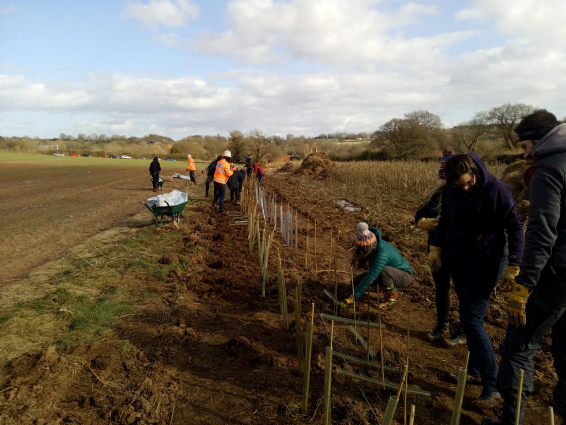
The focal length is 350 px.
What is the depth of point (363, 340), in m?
2.81
